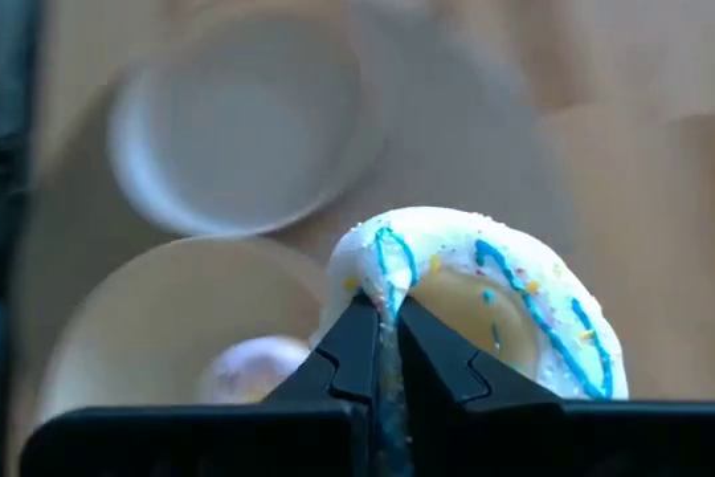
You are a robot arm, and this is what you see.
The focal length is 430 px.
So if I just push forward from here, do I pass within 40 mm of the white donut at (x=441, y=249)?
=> Yes
